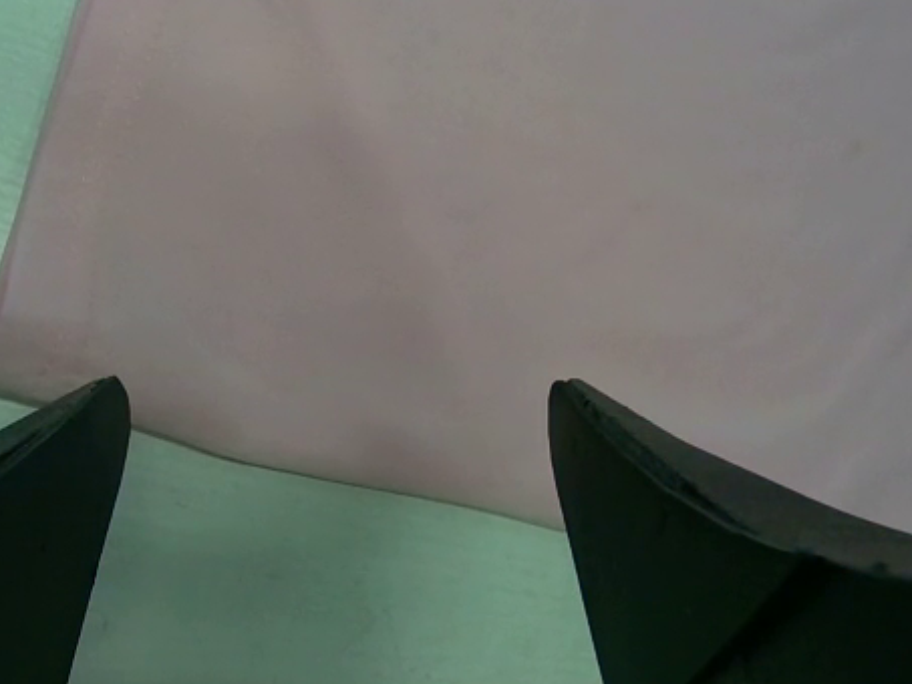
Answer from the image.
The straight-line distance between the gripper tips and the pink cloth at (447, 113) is 11.2 cm.
